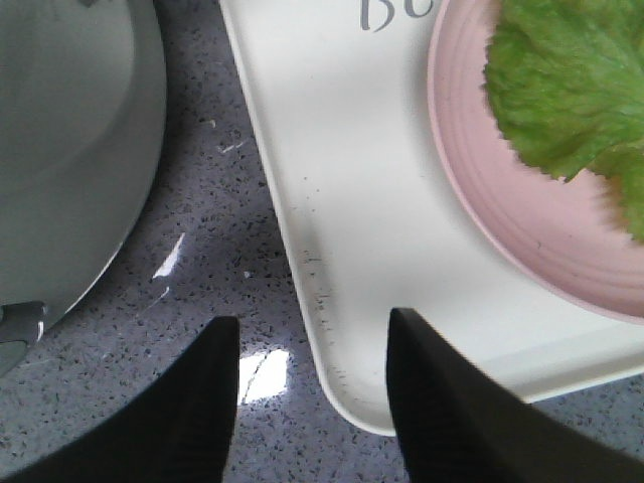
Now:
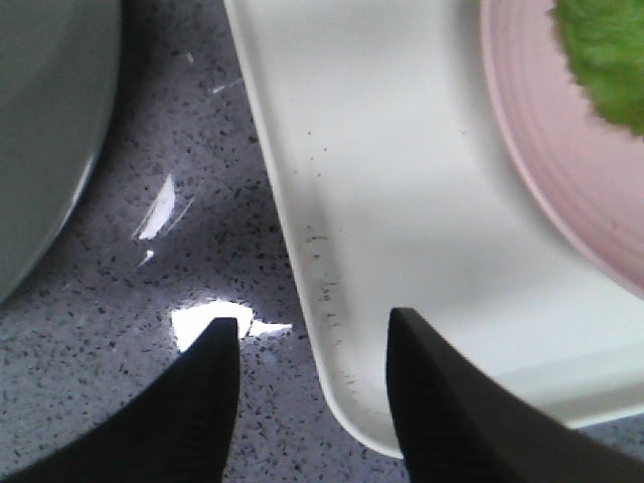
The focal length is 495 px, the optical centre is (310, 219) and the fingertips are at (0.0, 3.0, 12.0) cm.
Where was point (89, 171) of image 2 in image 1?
[140, 208]
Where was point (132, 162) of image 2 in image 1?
[167, 203]
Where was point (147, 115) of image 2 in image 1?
[180, 167]
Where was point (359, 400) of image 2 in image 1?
[349, 392]
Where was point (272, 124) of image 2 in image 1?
[276, 171]
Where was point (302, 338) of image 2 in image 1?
[302, 342]
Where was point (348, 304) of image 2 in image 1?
[338, 312]
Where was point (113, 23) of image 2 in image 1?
[160, 100]
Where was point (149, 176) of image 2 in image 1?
[180, 214]
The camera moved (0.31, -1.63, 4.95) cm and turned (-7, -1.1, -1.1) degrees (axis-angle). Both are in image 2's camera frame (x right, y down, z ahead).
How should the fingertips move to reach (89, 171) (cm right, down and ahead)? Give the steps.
Same point in image 1: (140, 208)
Lens distortion: small
Without the rotation = (140, 208) rotated by (7, 1.1, 1.1) degrees = (150, 144)
Disparity in x = 150 − 89 = 61 px
Pixels from centre = 150 − 310 = -160 px
Depth = (focal length × move right − pixels from centre × move ahead) ÷ disparity = (495 × 0.31 − (-160) × 4.95) ÷ 61 = (153.45 − (-792)) ÷ 61 = 945.45 ÷ 61 = 15.5 cm
Right of the camera = (x − centre x) × depth ÷ focal length = (89 − 310) × 15.5 ÷ 495 = -6.9 cm
Down from the camera = (y − centre y) × depth ÷ focal length = (171 − 219) × 15.5 ÷ 495 = -1.5 cm
Offset = (right, down, depth) − fingertips = (-6.9, -1.5, 15.5) − (0.0, 3.0, 12.0) = (-6.9, -4.5, 3.5) cm
Between the fingers? no
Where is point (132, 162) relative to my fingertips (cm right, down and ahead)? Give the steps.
Same point in image 1: (167, 203)
Lens distortion: small
Without the rotation = (167, 203) rotated by (7, 1.1, 1.1) degrees = (177, 139)
Disparity in x = 177 − 132 = 45 px
Pixels from centre = 177 − 310 = -133 px
Depth = (focal length × move right − pixels from centre × move ahead) ÷ disparity = (495 × 0.31 − (-133) × 4.95) ÷ 45 = (153.45 − (-658.35)) ÷ 45 = 811.8 ÷ 45 = 18.0 cm
Right of the camera = (x − centre x) × depth ÷ focal length = (132 − 310) × 18.0 ÷ 495 = -6.5 cm
Down from the camera = (y − centre y) × depth ÷ focal length = (162 − 219) × 18.0 ÷ 495 = -2.1 cm
Offset = (right, down, depth) − fingertips = (-6.5, -2.1, 18.0) − (0.0, 3.0, 12.0) = (-6.5, -5.1, 6.0) cm
Between the fingers? no
